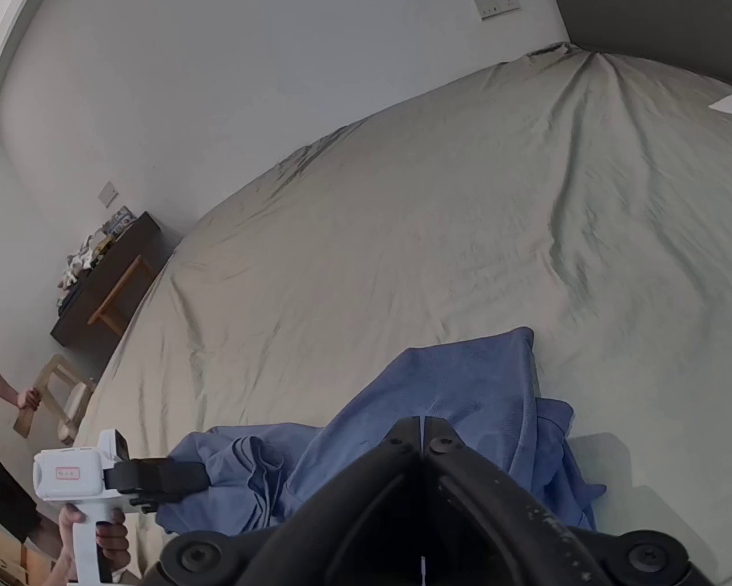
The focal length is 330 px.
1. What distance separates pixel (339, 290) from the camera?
45.6 cm
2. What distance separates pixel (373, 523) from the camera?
6.2 cm
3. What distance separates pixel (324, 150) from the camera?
113.5 cm
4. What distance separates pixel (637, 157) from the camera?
31.3 cm
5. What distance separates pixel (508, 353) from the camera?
23.8 cm
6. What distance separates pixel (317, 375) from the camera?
36.4 cm
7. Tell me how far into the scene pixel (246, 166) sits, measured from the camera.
143.5 cm
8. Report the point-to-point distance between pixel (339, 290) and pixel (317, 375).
13.5 cm
